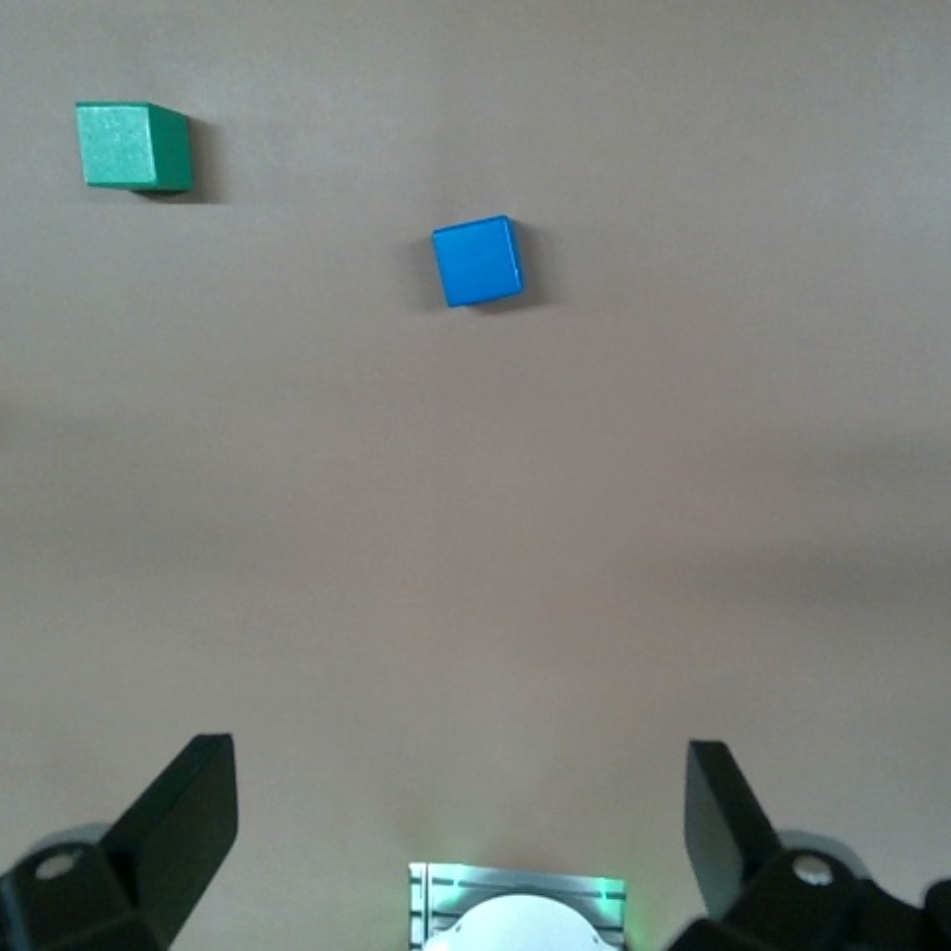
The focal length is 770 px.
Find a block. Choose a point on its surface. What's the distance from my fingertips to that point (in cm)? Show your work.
Where the fingertips would meet: at (469, 757), depth ≈ 16.4 cm
Block: at (133, 143), depth ≈ 47.9 cm
Ahead = object depth − fingertip depth = 47.9 − 16.4 = 31.5 cm
Right of the fingertips ≈ -23.3 cm
Down from the fingertips ≈ -27.1 cm
Straight-line distance = √(ahead² + right² + down²) = √(31.5² + (-23.3)² + (-27.1)²) = 47.6 cm
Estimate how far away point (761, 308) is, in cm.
53.4
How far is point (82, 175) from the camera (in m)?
0.534
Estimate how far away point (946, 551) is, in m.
0.576
